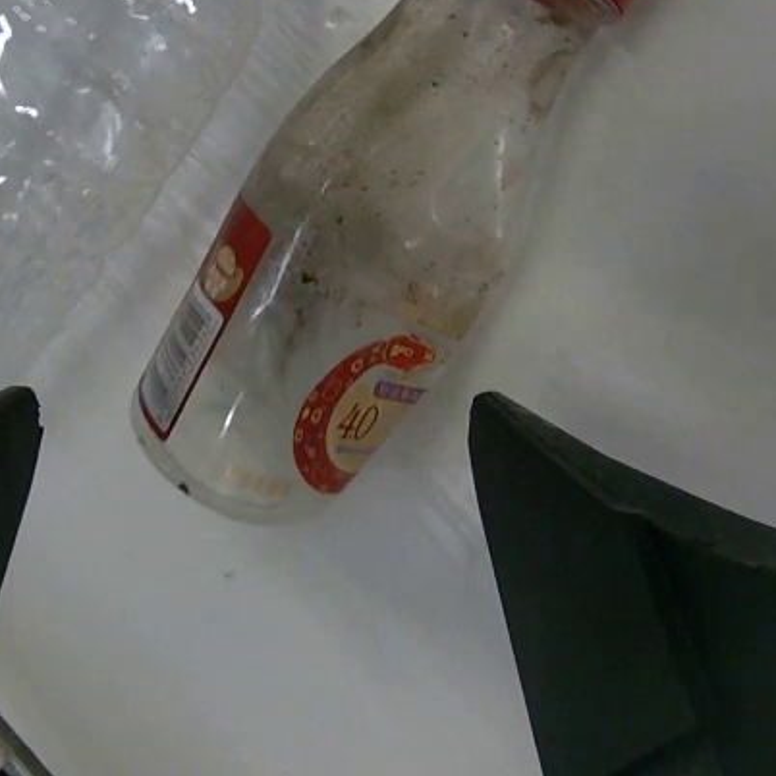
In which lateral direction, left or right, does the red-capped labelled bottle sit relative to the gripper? Right
